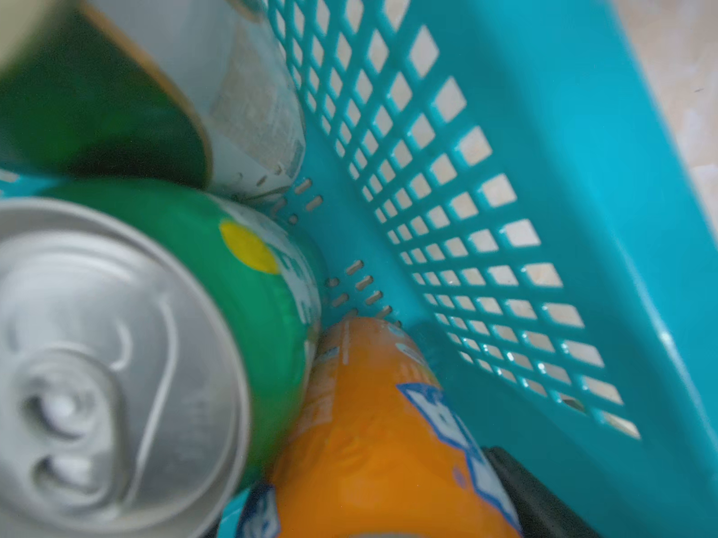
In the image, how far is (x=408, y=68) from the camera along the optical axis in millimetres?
69

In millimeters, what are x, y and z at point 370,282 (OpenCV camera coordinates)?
(5, 7, 151)

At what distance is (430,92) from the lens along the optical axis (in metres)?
0.067

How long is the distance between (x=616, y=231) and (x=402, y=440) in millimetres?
52

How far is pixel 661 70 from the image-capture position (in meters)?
0.150

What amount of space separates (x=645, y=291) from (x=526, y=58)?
0.041 m

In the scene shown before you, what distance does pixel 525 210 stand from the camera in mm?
65

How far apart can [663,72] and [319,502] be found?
0.703ft

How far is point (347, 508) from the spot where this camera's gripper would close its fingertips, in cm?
4.5

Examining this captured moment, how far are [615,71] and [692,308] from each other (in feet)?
0.128

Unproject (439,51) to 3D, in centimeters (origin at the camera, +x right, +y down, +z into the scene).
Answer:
(1.5, -3.8, 5.9)

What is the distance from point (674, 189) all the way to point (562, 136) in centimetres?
2.0

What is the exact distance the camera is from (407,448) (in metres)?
0.060

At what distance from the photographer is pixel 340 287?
151 millimetres

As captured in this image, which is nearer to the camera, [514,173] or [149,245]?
[149,245]

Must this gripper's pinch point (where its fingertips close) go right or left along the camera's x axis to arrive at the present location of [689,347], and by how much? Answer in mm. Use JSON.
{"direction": "right", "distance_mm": 63}

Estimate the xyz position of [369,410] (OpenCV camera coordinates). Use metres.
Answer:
(0.002, 0.032, 0.071)

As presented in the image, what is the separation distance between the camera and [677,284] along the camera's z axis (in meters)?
0.054

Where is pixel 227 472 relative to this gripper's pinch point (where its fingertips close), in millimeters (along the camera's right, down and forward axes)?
(-16, -22, -45)

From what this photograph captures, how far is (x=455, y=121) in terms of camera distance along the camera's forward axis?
66 millimetres

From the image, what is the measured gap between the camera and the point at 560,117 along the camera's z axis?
5.0 centimetres

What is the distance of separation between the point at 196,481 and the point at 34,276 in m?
0.037
